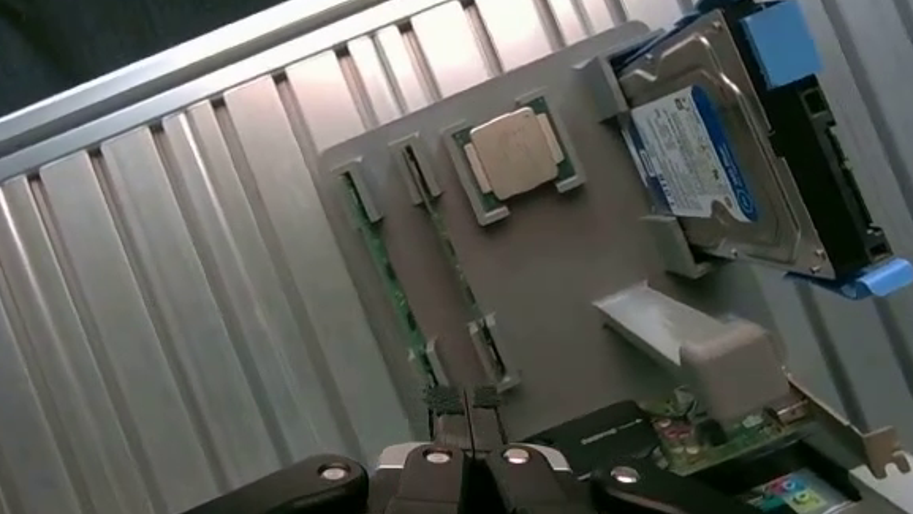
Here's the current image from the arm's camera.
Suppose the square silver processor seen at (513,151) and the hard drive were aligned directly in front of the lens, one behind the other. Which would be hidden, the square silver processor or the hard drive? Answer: the square silver processor
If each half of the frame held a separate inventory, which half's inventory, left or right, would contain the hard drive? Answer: right
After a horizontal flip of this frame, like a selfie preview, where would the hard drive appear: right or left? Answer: left
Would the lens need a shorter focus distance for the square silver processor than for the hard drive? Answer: no
